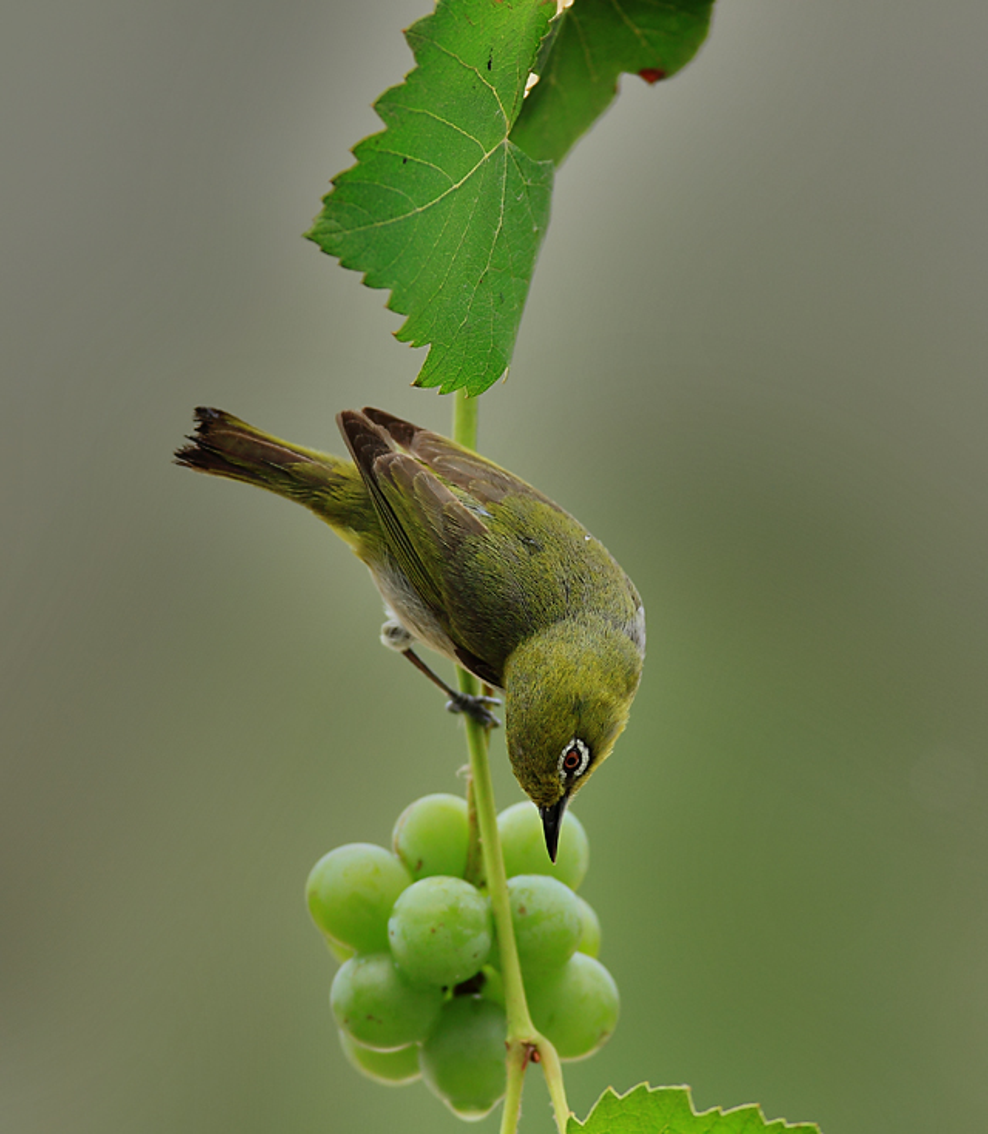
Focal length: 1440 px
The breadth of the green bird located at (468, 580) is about 35 mm.
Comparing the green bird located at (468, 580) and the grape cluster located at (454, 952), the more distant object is the green bird.
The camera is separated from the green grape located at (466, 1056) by 199 mm.
